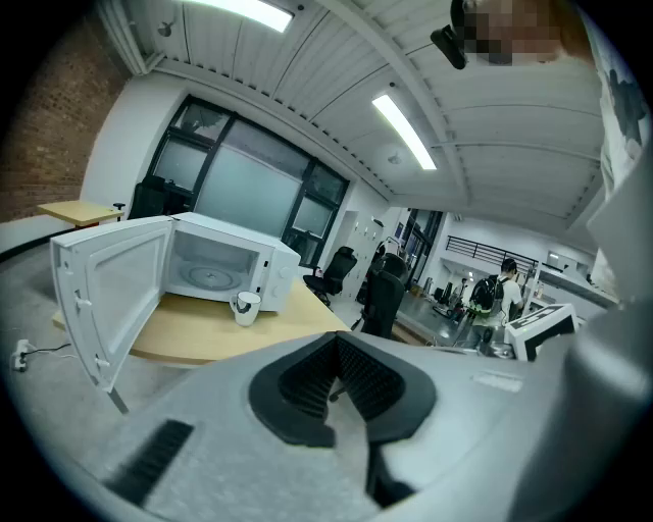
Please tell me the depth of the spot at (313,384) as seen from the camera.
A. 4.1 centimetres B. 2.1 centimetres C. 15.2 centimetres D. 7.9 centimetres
D
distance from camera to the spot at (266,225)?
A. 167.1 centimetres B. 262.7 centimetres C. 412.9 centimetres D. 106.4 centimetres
B
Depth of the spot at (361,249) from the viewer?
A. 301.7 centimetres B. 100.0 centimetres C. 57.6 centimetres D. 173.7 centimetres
A
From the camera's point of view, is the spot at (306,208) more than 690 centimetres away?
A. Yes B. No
B
